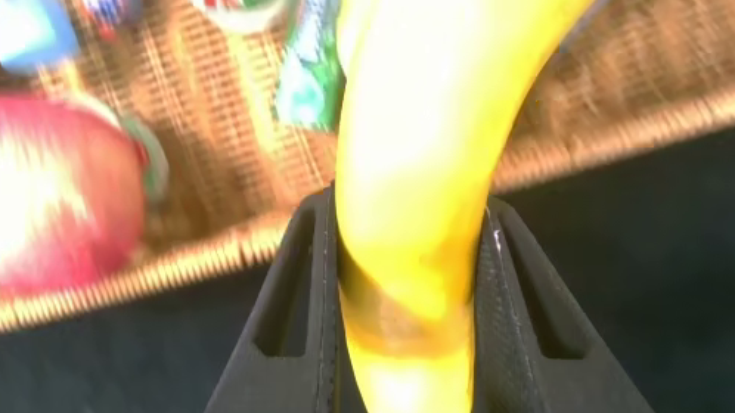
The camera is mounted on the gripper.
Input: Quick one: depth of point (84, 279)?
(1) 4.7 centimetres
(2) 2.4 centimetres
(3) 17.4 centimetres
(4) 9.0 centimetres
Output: (3) 17.4 centimetres
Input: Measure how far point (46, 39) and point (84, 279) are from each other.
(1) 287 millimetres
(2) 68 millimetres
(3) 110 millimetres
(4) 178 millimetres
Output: (3) 110 millimetres
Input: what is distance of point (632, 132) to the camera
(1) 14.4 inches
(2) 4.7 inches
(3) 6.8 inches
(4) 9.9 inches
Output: (3) 6.8 inches
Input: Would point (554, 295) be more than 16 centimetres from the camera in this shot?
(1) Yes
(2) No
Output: (2) No
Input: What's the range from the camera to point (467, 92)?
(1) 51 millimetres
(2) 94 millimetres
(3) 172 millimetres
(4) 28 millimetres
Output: (2) 94 millimetres
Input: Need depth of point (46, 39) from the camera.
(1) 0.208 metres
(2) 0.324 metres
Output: (1) 0.208 metres
